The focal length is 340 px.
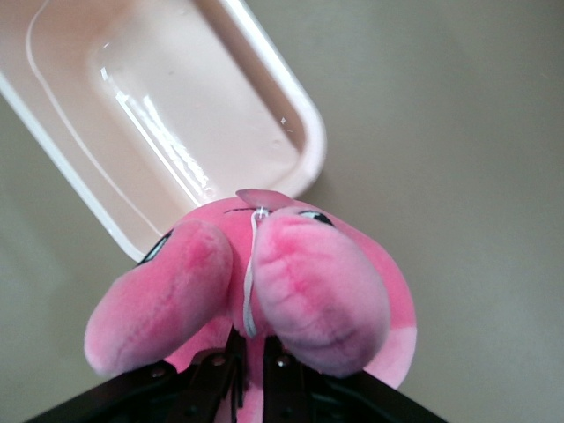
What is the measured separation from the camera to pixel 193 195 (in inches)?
18.90

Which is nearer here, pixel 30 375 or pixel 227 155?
pixel 227 155

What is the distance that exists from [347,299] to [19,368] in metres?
0.702

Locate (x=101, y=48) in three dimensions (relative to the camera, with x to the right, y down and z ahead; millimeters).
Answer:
(-247, -223, 457)

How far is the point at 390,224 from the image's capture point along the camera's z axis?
1.493 ft

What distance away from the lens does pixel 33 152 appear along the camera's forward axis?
19.49 inches

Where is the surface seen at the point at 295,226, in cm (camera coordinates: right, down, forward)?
(0.4, 0.5, 12.2)

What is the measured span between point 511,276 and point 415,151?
0.212 m

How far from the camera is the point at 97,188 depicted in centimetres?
36.1

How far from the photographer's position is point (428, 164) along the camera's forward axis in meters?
0.436

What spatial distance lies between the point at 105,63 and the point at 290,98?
1.013ft

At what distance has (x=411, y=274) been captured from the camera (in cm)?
46.4

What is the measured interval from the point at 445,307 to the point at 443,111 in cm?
26.3

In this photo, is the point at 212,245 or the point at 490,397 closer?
the point at 212,245

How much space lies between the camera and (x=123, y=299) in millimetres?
110

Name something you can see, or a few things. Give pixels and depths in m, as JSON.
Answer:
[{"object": "pink toy", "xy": [308, 274], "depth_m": 0.108}]

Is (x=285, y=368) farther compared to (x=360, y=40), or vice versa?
(x=360, y=40)

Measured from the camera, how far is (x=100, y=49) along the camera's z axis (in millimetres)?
457
